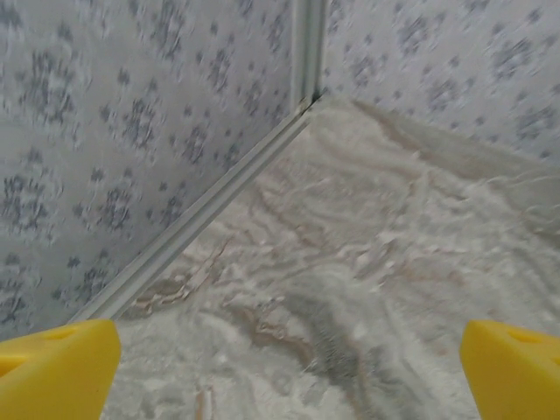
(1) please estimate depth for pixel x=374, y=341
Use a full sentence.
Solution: Pixel x=374, y=341 is at a depth of 11.1 inches.
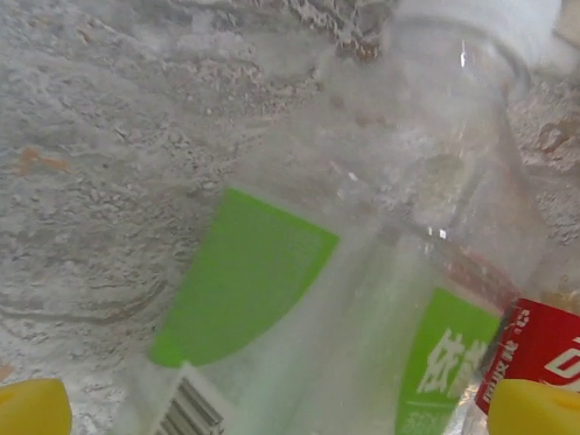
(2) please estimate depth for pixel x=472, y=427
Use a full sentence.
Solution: Pixel x=472, y=427 is at a depth of 5.7 inches.
